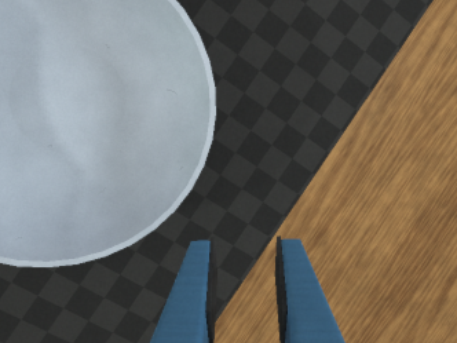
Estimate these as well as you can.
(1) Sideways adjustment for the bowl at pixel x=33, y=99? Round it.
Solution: 12 centimeters left.
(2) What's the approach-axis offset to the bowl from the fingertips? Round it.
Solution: 12 centimeters.
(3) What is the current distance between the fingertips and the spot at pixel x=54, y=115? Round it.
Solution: 17 centimeters.
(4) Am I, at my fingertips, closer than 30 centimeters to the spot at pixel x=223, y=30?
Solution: Yes.
